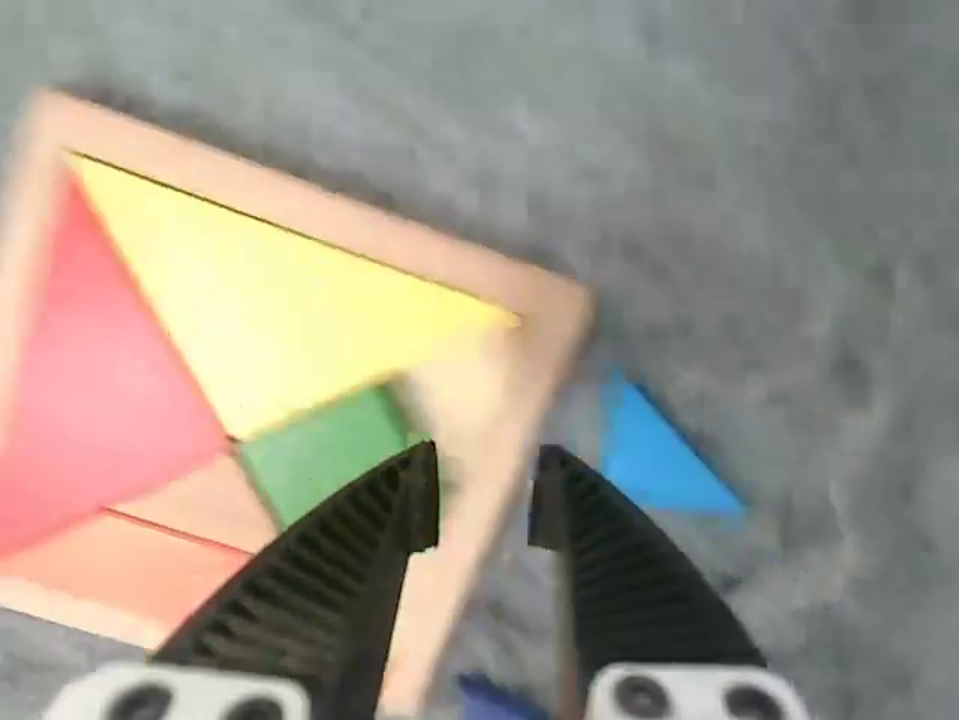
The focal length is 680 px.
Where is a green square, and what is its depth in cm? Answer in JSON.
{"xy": [324, 449], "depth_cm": 16.2}
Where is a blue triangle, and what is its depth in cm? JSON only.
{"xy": [660, 449], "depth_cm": 16.6}
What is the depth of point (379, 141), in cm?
15.0
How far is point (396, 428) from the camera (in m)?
0.162
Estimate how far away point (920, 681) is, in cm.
18.6
